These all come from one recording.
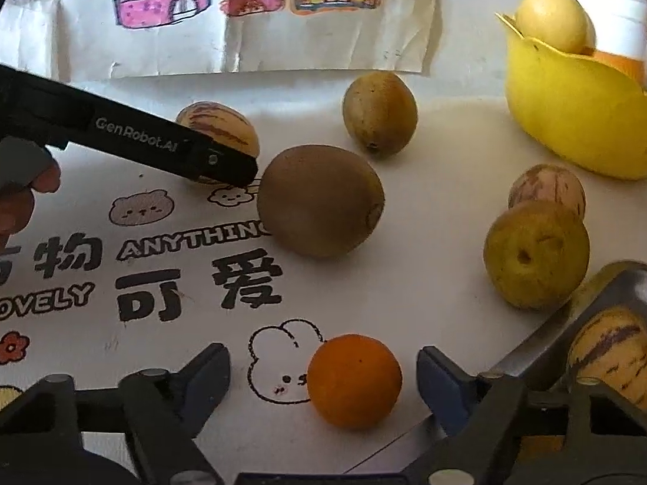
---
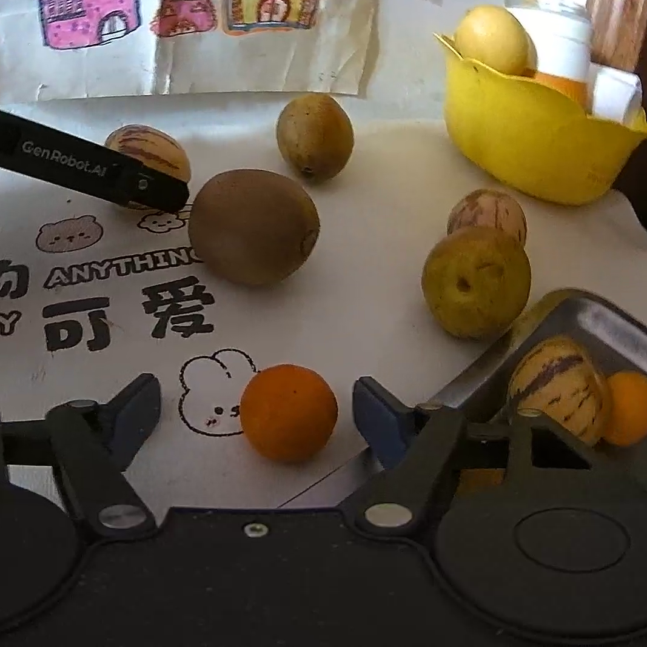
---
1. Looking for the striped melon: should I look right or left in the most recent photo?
right
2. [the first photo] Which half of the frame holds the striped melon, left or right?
right
